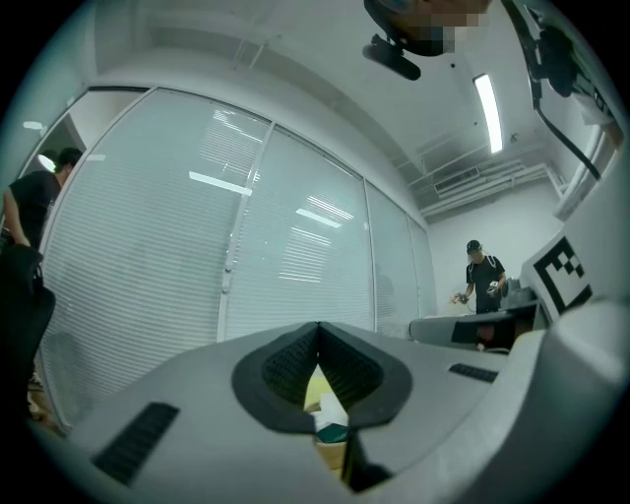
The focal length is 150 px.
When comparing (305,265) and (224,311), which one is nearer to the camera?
(224,311)

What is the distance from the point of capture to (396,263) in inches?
54.29

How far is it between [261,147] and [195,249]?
2.337 feet

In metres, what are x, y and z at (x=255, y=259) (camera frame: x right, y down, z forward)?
(-0.274, 0.047, 0.647)

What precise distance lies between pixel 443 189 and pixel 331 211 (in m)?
2.244

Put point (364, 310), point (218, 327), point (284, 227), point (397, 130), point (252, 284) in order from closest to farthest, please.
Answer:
point (218, 327)
point (252, 284)
point (284, 227)
point (364, 310)
point (397, 130)

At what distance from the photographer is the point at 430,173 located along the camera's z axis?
1.877 metres

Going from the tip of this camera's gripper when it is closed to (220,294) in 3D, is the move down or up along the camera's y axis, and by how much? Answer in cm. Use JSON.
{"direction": "down", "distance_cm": 13.1}

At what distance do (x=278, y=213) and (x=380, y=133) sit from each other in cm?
215.4

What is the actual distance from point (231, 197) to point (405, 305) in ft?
5.531

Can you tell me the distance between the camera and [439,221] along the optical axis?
227.8cm

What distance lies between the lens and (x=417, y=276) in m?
1.653

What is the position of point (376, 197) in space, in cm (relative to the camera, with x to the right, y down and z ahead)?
(64.3, -54.9, 146.9)

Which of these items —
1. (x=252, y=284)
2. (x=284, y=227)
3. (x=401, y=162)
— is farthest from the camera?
(x=401, y=162)

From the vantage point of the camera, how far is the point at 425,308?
5.345 ft

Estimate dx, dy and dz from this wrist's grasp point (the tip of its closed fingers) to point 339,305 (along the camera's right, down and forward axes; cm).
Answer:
(13.3, 29.1, 75.3)

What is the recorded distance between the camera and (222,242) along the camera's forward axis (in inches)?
22.61

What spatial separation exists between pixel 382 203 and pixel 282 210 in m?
1.211

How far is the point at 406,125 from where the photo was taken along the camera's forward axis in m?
1.441

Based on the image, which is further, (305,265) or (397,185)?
(397,185)

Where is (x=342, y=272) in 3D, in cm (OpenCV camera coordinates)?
(16.8, 14.9, 93.8)

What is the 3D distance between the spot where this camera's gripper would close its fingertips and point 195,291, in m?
0.603

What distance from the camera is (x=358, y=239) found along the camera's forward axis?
1.118 meters

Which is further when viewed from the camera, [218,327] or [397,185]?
[397,185]

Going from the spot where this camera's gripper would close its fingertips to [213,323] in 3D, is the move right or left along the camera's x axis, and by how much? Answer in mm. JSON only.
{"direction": "left", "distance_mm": 410}

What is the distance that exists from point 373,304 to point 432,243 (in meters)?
2.168

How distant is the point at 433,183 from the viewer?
2037mm
